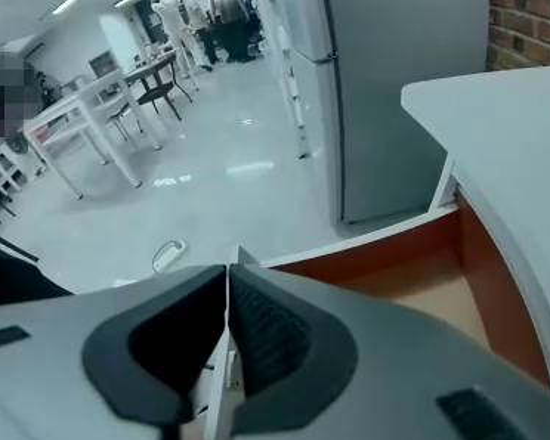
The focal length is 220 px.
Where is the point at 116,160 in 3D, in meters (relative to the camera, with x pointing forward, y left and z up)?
(1.245, 1.082, 0.363)

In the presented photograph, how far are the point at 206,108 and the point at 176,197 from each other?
1349 millimetres

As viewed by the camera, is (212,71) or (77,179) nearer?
(77,179)

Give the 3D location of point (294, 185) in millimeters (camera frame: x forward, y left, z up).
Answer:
(1200, -109, 182)

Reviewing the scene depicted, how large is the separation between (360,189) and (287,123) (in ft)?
3.370

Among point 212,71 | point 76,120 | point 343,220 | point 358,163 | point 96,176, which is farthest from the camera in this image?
point 212,71

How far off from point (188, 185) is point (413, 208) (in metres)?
1.253

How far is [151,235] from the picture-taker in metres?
1.160

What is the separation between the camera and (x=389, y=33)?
39.4cm

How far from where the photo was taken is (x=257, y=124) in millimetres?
1679

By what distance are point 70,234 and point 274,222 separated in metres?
1.497

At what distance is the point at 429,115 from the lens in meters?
0.154

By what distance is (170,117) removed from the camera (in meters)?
2.194

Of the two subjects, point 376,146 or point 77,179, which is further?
point 77,179

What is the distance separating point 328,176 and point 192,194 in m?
0.893

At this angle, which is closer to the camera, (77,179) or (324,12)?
(324,12)

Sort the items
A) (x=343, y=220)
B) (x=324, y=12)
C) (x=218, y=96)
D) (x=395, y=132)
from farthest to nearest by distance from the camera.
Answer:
(x=218, y=96) > (x=343, y=220) > (x=395, y=132) > (x=324, y=12)

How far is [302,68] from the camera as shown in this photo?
23.21 inches

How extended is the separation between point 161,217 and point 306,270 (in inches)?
44.79

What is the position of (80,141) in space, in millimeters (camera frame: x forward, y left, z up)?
(2559, 3075, 1098)

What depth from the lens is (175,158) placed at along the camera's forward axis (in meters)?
1.610

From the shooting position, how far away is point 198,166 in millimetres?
1491

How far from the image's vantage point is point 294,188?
118.4cm
